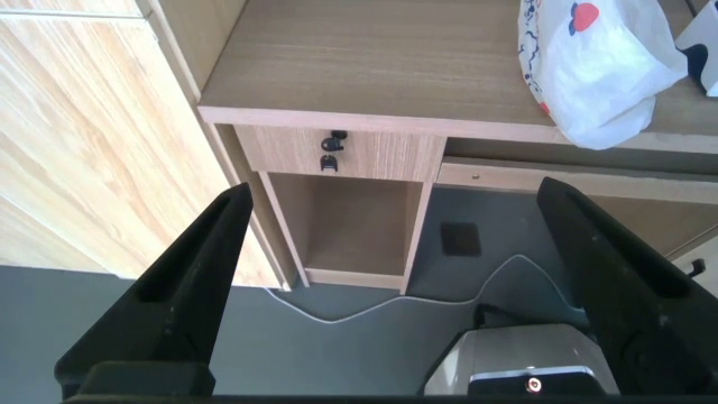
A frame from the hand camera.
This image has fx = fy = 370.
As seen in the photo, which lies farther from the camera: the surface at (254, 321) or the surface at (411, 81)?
The surface at (254, 321)

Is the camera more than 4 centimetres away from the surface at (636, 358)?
Yes

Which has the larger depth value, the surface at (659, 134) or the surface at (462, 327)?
The surface at (462, 327)

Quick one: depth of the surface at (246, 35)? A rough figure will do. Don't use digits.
Fifty-four centimetres

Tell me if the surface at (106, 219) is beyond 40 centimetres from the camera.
Yes

